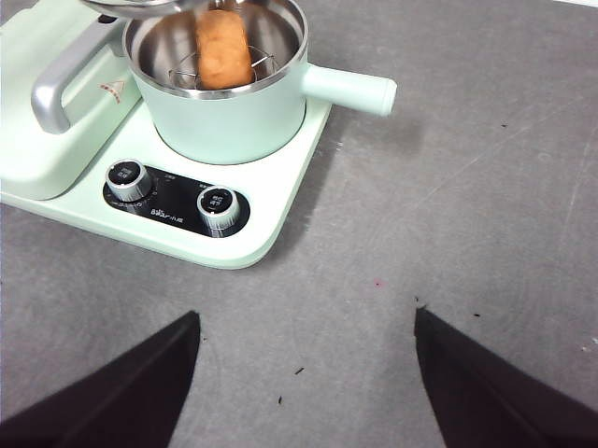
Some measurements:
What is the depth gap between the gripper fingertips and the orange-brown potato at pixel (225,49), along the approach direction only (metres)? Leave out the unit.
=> 0.278
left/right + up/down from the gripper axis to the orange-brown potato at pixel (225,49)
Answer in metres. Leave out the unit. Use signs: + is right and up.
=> -0.068, 0.080
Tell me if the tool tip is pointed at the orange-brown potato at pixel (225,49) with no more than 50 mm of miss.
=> No.
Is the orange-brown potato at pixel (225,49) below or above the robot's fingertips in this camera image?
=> Above.
